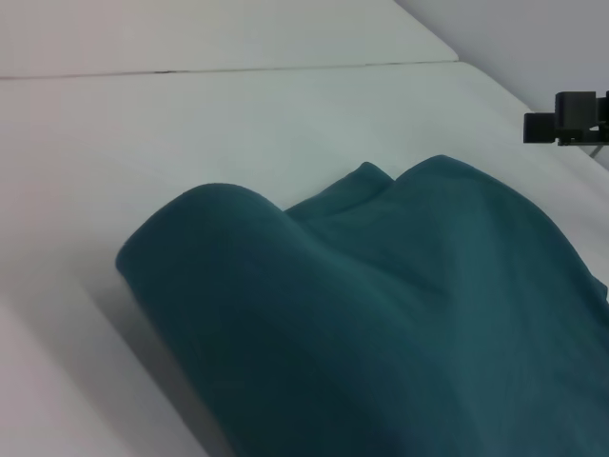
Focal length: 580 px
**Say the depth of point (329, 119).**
441mm

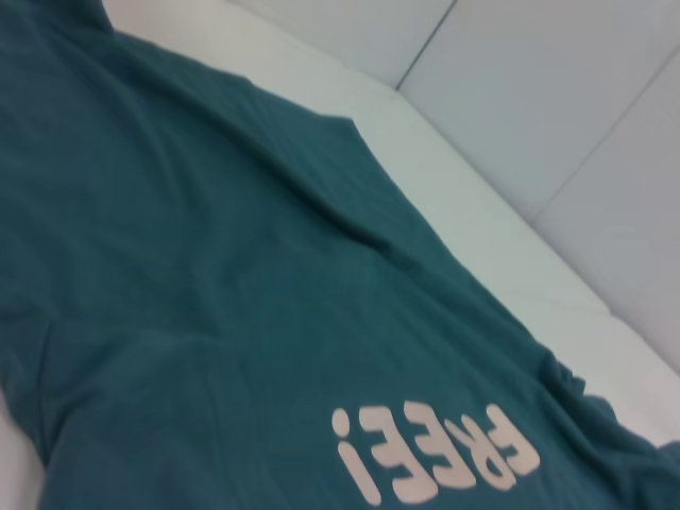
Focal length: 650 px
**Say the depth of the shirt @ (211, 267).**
378mm

